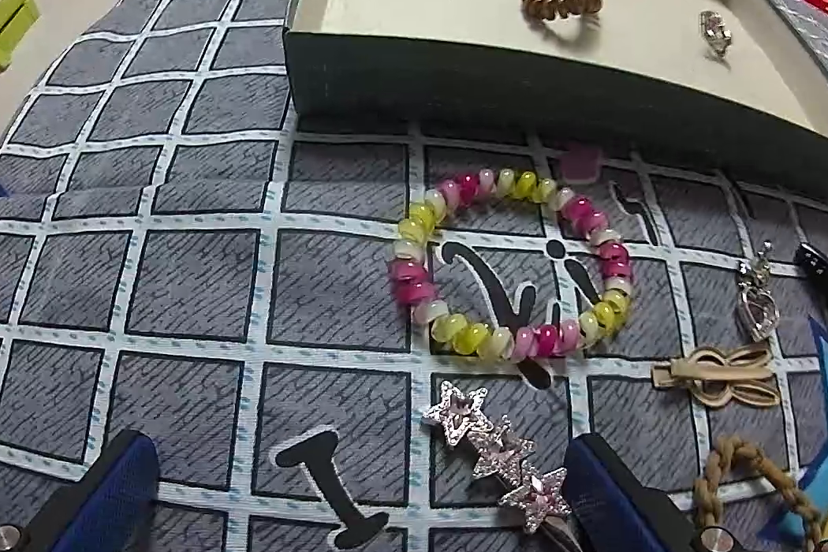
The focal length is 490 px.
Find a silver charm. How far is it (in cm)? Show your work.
Position in the image: (460, 412)
Opposite edges: (441, 390), (479, 430)
Size in pixels = √((479 - 441)² + (430 - 390)²) = 55 px
Actual size ≈ 1.4 cm
Depth = focal length · actual size / size in pixels = 490 · 1.4 / 55 = 12.5 cm
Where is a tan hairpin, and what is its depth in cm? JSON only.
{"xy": [717, 376], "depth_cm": 11.6}
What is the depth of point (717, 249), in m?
0.139
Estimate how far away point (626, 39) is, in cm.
19.2
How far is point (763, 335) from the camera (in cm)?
12.0
